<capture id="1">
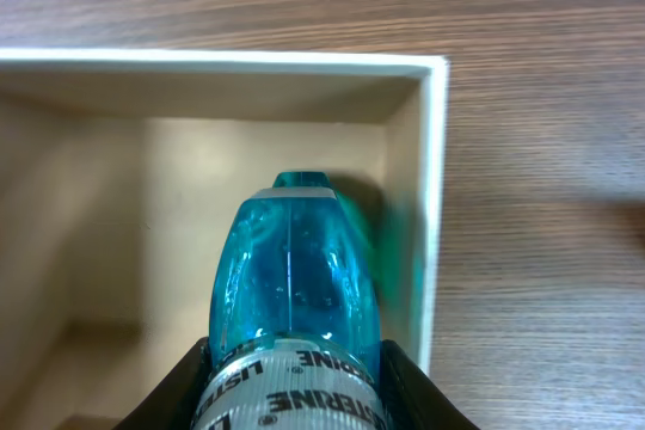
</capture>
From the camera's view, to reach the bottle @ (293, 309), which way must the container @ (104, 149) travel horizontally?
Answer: right
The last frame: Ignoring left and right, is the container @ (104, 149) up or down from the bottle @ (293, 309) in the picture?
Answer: up
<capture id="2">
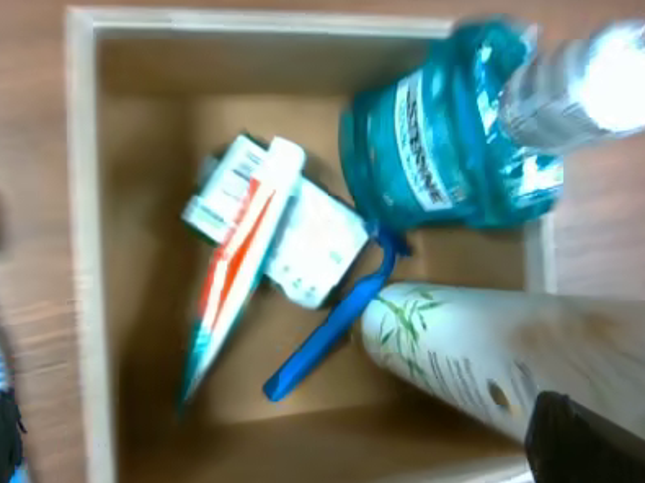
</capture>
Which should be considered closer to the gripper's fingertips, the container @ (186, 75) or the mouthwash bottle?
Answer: the mouthwash bottle
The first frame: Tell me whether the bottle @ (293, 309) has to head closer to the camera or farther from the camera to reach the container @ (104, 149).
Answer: farther
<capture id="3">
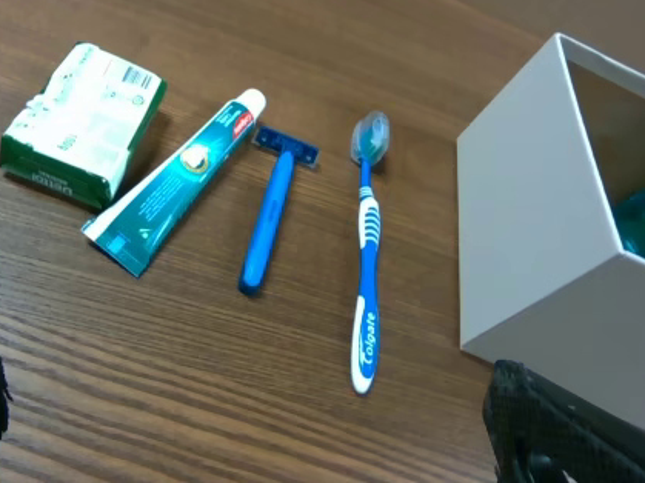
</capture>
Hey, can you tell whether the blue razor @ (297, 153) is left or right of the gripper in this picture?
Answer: right
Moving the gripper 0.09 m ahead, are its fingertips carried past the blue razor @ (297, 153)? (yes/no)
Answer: no
